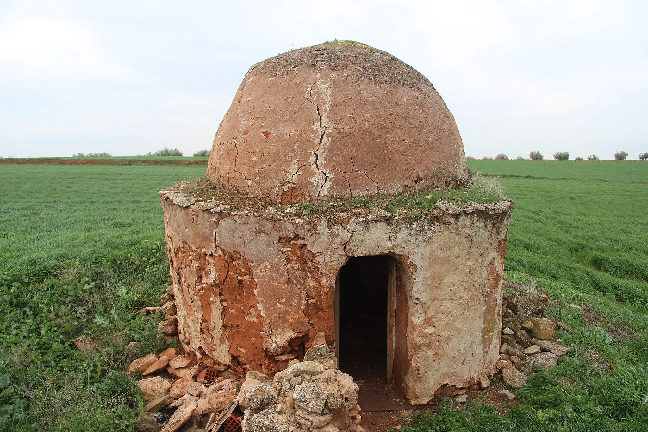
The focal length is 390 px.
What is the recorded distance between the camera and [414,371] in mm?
3426

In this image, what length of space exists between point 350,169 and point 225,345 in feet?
6.37

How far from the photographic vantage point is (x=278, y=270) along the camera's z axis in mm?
3178

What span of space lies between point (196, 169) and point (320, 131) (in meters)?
22.6

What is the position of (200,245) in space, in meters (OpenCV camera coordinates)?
(-1.11, 0.26, 3.50)

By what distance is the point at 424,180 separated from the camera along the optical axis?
11.6 feet

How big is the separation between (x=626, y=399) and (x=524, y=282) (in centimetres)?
312

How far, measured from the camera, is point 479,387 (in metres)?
3.74

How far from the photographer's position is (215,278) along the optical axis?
3.45 meters

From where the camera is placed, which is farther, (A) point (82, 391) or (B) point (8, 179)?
(B) point (8, 179)

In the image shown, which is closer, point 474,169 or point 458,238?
point 458,238

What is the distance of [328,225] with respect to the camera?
3057 millimetres

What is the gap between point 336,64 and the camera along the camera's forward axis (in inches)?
143

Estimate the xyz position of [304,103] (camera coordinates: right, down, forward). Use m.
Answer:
(-0.17, -0.99, 3.46)

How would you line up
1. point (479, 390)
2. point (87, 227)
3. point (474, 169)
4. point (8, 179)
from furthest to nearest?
point (8, 179), point (87, 227), point (474, 169), point (479, 390)

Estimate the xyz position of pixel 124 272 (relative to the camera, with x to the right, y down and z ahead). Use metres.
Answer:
(-2.98, 0.84, 5.85)

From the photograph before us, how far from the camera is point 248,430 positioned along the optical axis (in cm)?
246

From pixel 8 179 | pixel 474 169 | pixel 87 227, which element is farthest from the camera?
pixel 8 179

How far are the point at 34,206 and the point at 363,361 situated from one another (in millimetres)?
11203

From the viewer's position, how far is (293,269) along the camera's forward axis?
315cm

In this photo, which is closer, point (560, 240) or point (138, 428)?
point (138, 428)

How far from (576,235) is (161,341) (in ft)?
33.4

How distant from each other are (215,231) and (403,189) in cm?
168
